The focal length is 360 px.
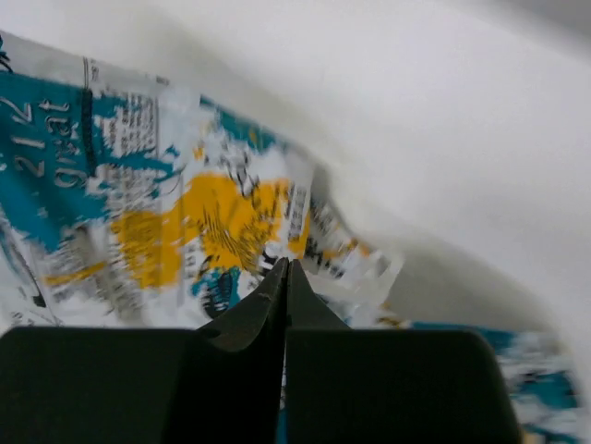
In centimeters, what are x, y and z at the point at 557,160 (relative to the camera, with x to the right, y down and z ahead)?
(18.8, -4.3, 26.1)

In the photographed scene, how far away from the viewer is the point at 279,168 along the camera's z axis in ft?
0.845

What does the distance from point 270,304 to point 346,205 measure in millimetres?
206

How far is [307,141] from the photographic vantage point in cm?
29.5

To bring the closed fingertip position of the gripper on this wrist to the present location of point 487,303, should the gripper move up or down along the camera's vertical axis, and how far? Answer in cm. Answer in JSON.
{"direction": "down", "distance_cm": 4.7}

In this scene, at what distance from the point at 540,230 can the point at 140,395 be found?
30.4 cm

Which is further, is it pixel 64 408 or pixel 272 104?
pixel 272 104

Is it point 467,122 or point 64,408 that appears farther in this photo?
point 467,122

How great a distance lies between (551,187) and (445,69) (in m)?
0.118

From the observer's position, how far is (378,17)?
27.9cm

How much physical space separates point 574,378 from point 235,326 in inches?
11.56

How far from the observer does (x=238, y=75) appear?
303mm

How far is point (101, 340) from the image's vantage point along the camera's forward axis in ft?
0.106

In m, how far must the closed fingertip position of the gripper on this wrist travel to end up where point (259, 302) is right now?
0.054

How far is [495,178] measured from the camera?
0.269 meters

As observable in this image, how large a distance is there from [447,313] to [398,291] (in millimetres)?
41

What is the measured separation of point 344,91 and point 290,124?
0.051 m

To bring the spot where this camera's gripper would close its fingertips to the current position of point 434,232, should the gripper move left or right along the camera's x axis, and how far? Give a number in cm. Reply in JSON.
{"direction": "right", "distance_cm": 10.9}

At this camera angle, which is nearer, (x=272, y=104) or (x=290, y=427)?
(x=290, y=427)

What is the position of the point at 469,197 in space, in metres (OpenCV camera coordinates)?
(0.128, -0.016, 0.273)

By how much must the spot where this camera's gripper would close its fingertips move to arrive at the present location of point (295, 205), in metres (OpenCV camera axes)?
(0.001, -0.028, 0.109)

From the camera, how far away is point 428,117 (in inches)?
10.87

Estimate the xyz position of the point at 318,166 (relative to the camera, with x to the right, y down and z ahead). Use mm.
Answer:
(13, -42, 294)

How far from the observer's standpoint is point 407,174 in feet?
0.923

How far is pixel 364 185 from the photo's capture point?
0.288 m
